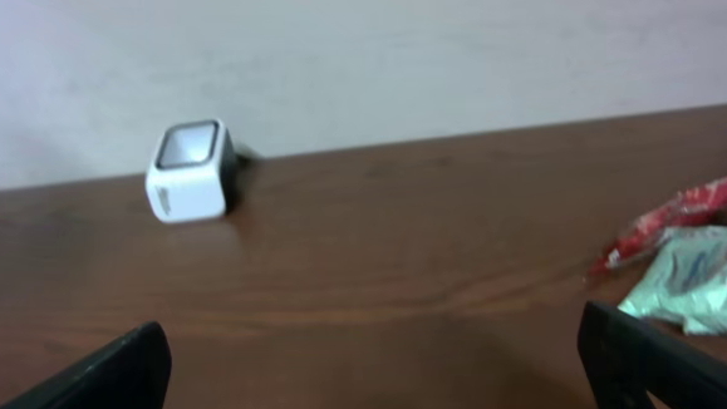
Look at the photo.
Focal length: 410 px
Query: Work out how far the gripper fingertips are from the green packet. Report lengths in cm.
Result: 27.8 centimeters
